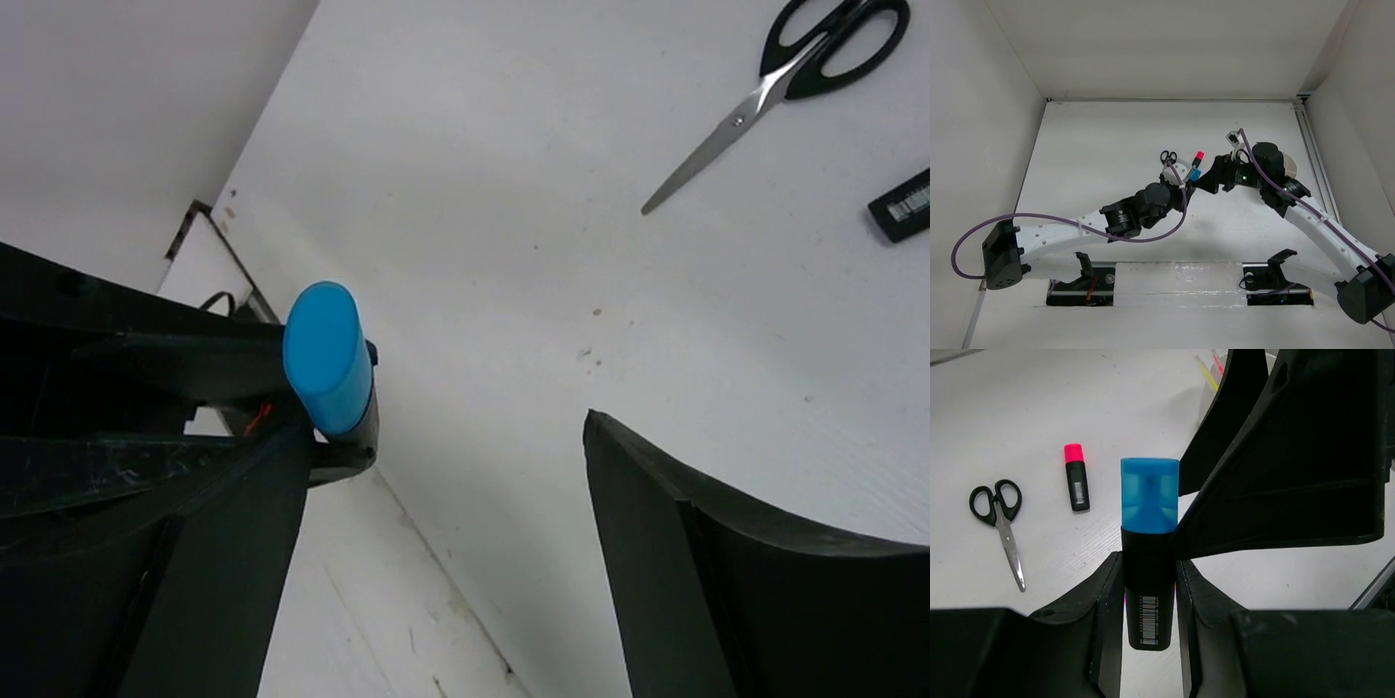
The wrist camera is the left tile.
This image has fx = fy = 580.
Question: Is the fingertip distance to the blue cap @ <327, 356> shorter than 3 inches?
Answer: yes

